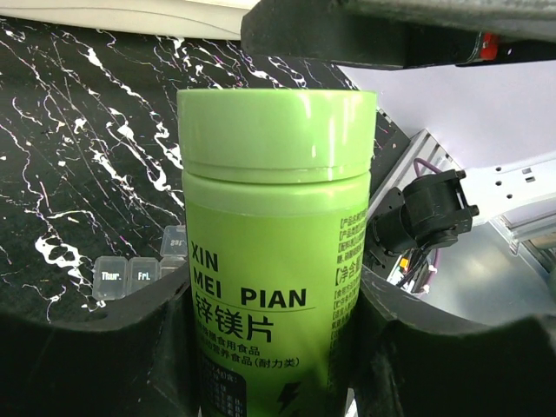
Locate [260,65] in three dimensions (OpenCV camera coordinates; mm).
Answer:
(-31, -239, 552)

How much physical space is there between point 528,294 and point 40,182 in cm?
81.5

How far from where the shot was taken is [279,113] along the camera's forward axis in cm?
6.5

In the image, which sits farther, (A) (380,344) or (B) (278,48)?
(B) (278,48)

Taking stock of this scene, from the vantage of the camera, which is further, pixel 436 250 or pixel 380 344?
pixel 436 250

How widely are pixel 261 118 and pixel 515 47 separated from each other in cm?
11.3

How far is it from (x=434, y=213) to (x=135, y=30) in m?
0.451

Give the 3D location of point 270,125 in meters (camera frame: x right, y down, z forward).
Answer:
(-0.002, -0.017, 0.065)

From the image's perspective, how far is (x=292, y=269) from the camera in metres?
0.076

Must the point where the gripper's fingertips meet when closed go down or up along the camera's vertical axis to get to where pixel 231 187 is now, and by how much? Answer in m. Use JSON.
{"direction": "up", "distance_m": 0.024}

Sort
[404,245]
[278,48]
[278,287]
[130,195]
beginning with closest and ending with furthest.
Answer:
[278,287] < [278,48] < [130,195] < [404,245]

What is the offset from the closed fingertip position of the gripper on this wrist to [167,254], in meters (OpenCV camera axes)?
(-0.110, 0.023, 0.190)

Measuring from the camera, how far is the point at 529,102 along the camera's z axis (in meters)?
0.580

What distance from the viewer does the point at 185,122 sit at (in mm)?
75

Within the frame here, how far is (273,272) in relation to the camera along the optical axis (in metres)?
0.075

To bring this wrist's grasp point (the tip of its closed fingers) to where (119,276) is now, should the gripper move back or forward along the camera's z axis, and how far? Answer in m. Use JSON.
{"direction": "forward", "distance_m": 0.166}

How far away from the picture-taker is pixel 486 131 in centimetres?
64.8

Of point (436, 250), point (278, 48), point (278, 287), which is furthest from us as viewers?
point (436, 250)

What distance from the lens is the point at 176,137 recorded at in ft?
1.403

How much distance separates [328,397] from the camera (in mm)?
96

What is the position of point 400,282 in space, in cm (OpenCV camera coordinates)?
(18.0, 10.5, 49.9)

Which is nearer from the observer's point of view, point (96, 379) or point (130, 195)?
point (96, 379)

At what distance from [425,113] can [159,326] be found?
0.730 meters

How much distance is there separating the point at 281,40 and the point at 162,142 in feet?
1.079

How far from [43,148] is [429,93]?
0.643 meters

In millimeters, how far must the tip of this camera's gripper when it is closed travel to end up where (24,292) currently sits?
272

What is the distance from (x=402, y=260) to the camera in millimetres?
526
